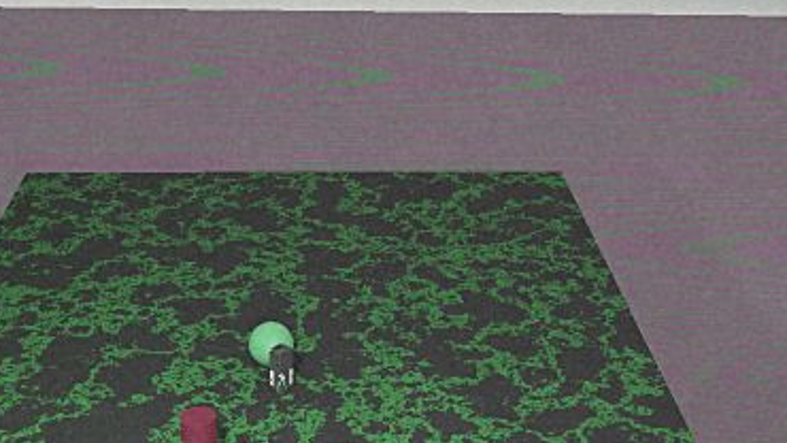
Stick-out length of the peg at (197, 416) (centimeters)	6.6
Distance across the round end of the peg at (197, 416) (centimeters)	3.9
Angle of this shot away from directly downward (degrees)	66
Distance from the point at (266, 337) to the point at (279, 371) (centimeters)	6.2
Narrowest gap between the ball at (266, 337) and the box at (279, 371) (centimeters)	2.3
